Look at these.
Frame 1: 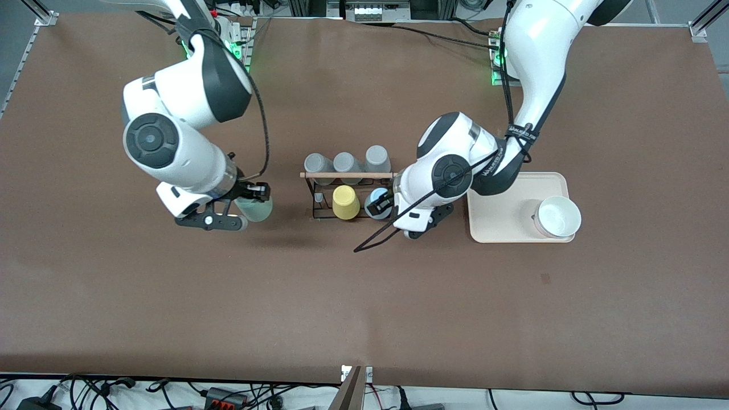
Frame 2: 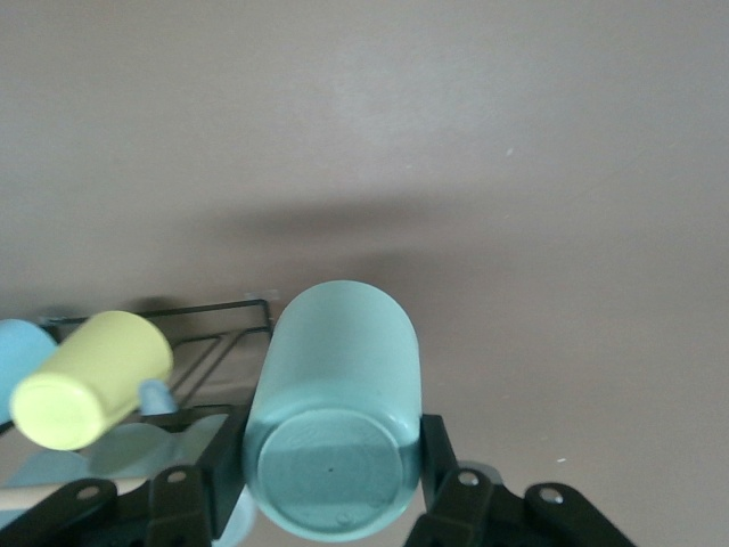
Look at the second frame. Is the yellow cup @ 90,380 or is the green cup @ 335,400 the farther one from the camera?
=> The yellow cup
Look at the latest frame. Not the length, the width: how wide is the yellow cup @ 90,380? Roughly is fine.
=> Around 66 millimeters
